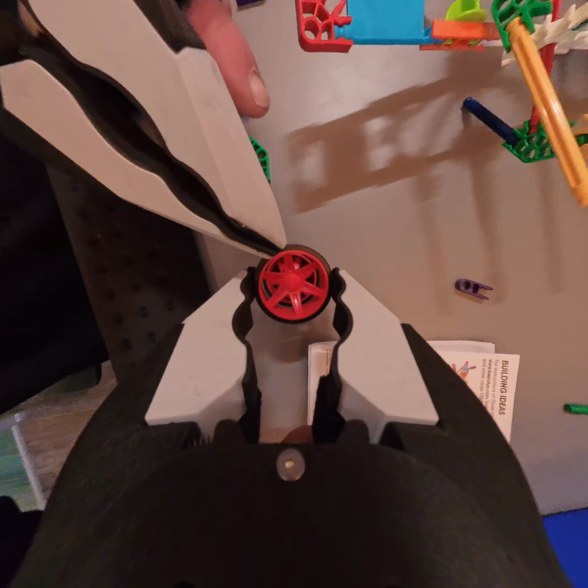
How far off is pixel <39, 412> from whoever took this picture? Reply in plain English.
1.230 m from the camera.
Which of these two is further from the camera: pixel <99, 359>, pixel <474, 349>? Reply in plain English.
Pixel <99, 359> lies farther out.
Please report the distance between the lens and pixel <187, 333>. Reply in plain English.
That's 0.086 m.
